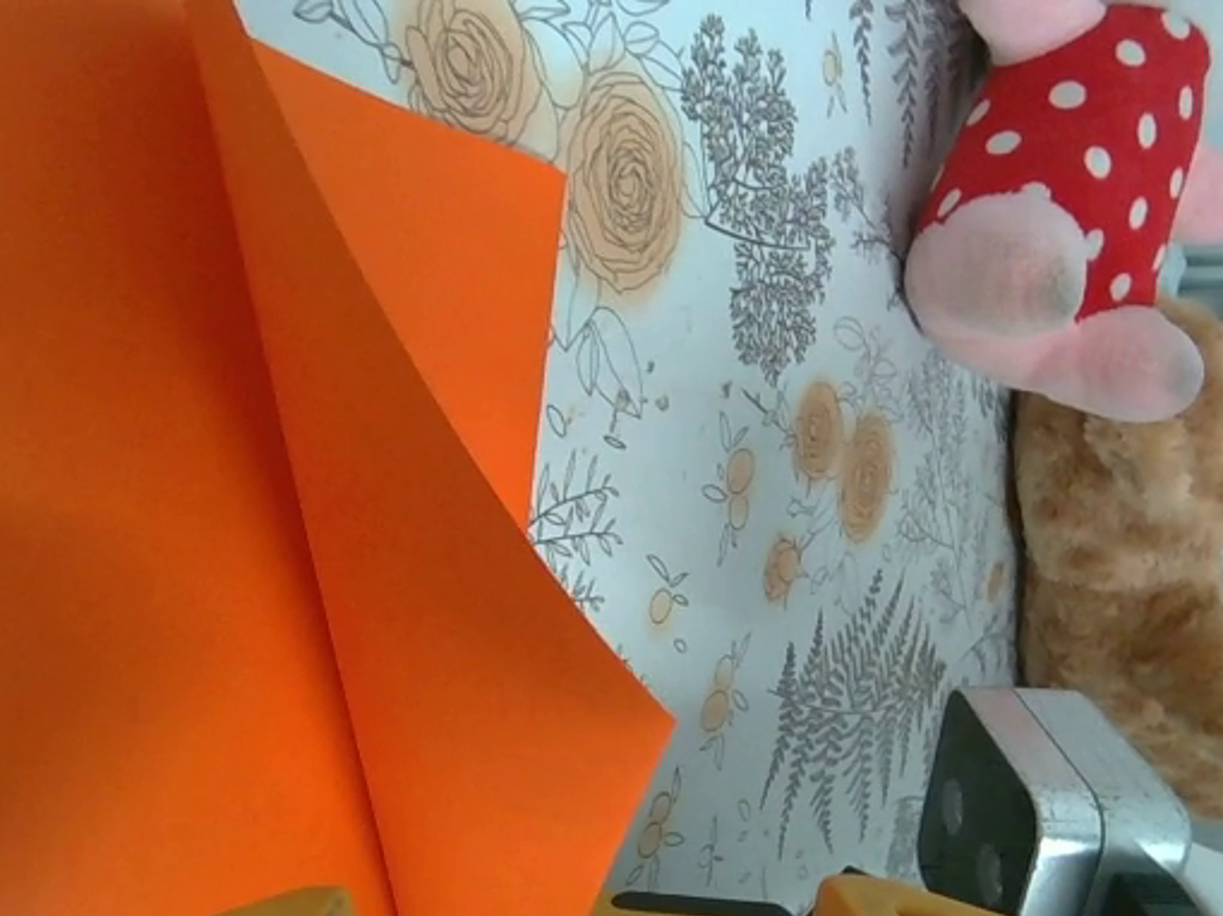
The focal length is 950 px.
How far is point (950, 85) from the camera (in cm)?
29.1
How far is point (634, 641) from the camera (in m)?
0.208
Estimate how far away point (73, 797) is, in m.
0.111
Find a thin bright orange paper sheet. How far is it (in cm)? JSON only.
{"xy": [279, 653], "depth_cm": 12.7}
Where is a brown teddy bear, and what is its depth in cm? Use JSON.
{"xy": [1133, 509], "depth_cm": 35.4}
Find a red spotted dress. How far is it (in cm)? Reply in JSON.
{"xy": [1089, 125], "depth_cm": 24.5}
